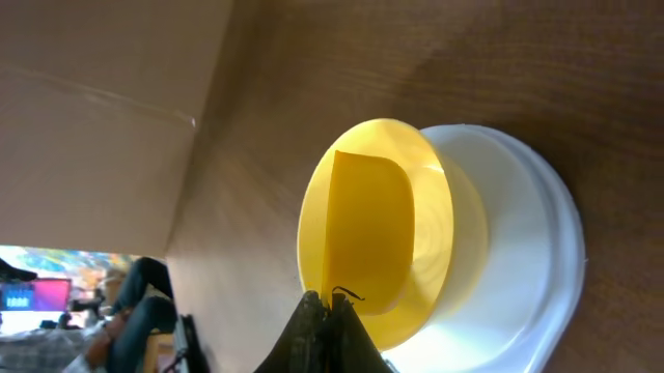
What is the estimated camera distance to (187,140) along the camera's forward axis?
878mm

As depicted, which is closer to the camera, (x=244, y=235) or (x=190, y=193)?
(x=244, y=235)

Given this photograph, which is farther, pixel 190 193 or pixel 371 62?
pixel 190 193

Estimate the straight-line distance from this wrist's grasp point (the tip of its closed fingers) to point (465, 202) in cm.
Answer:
8.6

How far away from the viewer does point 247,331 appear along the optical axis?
45.0 cm

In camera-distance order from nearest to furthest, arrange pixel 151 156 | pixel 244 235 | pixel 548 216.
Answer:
pixel 548 216
pixel 244 235
pixel 151 156

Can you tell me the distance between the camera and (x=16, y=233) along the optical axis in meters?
0.775

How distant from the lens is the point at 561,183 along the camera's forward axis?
0.167 metres

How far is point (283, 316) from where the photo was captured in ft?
1.253

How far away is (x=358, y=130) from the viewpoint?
193mm

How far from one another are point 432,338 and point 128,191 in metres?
0.885

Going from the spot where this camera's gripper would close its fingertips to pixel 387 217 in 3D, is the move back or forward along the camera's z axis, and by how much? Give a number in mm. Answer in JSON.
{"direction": "forward", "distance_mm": 20}

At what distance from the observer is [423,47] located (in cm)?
28.3

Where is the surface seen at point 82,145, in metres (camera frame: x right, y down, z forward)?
(-0.575, -0.094, 0.778)

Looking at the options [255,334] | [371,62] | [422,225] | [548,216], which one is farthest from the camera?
[255,334]

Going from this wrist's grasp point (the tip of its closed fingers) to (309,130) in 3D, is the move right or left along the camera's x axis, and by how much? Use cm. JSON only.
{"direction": "left", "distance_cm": 2.3}

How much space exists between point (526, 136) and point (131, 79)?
846mm

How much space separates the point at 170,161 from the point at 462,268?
0.877 m

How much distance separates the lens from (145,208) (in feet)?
2.923

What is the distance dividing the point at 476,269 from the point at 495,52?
0.153m

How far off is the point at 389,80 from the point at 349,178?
0.721 ft

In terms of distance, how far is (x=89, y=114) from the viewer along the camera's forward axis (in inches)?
30.11

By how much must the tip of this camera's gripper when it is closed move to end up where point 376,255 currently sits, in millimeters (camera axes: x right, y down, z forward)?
(16, -12, 15)

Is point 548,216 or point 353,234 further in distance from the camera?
point 548,216

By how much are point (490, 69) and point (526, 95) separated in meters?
0.035

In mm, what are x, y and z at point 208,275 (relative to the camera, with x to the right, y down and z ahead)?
(-221, 163, 613)

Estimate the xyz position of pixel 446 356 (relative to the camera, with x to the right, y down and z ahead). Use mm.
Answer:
(62, 91, 177)
